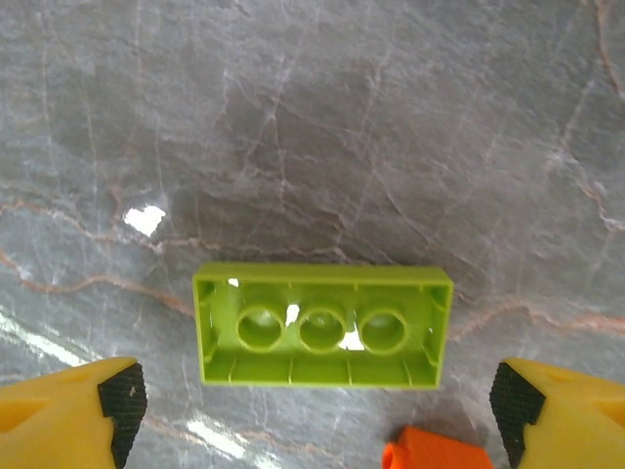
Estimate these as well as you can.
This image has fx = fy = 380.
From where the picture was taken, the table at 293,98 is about 0.09 m away.
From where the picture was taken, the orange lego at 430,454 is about 0.11 m away.
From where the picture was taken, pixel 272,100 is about 0.09 m away.
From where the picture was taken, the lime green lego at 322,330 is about 0.10 m away.
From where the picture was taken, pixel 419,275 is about 0.10 m away.
